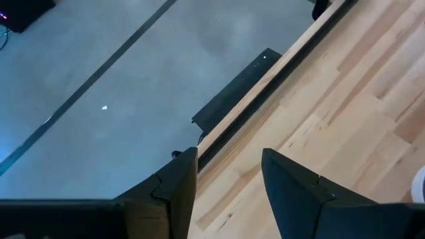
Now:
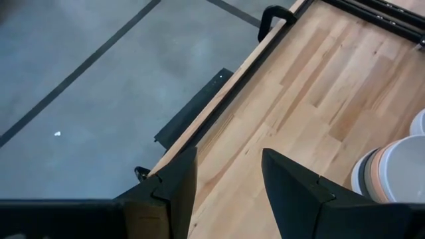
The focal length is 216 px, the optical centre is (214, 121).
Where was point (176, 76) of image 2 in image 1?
[216, 55]
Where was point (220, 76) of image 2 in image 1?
[264, 57]
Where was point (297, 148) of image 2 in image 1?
[352, 146]
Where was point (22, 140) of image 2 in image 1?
[76, 112]
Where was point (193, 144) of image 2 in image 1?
[233, 132]
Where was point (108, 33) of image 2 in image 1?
[151, 10]
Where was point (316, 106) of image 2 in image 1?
[380, 98]
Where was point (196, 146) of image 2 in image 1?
[235, 134]
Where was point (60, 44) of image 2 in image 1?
[108, 22]
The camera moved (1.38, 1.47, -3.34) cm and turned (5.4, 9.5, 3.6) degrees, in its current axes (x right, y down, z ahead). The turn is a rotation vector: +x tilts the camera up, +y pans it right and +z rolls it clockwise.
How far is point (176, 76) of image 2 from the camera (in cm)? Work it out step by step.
Match in image 1: (216, 55)
Lens distortion: small
With the camera's turn undone = (216, 55) rotated by (-5.4, -9.5, -3.6) degrees = (177, 77)
Parallax in x = 177 - 176 = 1 px, too small to triangulate
Depth ≈ 159.4 cm
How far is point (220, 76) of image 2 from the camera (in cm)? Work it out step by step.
Match in image 1: (264, 57)
Lens distortion: small
With the camera's turn undone = (264, 57) rotated by (-5.4, -9.5, -3.6) degrees = (223, 78)
Parallax in x = 223 - 220 = 3 px, too small to triangulate
Depth ≈ 99.6 cm
